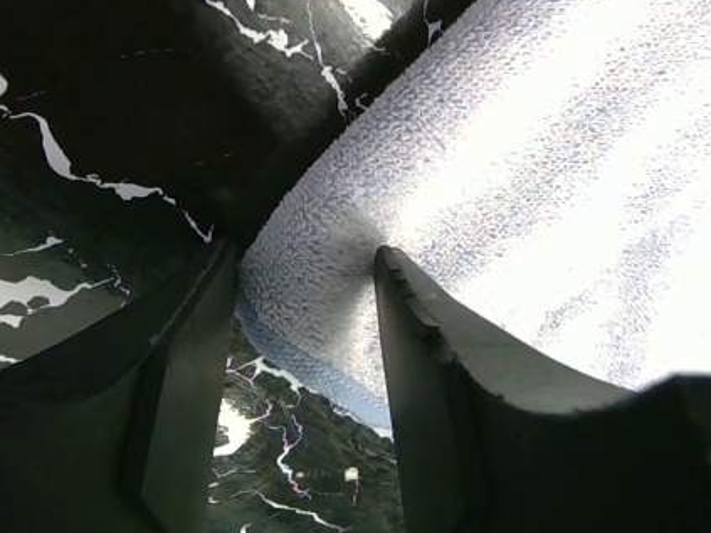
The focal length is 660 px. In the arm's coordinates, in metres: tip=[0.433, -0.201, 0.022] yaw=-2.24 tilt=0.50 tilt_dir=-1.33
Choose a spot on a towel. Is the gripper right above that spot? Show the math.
Towel: pixel (609, 160)
Spot straight below the gripper: (303, 260)
Error right in the image ≈ 0.079 m
Error up in the image ≈ 0.016 m
Image right, in the arm's axes = (cos(yaw), sin(yaw)) = (cos(-2.24), sin(-2.24)) = (-0.620, -0.784)
Image up, in the arm's axes = (-sin(yaw), cos(yaw)) = (0.784, -0.620)
Move = error right × image right + error up × image up = 0.079 × (-0.620, -0.784) + 0.016 × (0.784, -0.620) = (-0.036, -0.072) m
New position = tip + move = (0.433, -0.201) + (-0.036, -0.072) = (0.397, -0.273) m
Distance to move = √((-0.036)² + (-0.072)²) = 0.080 m
Lined up (within 0.02 m)? 0.080 ≥ 0.02, so no
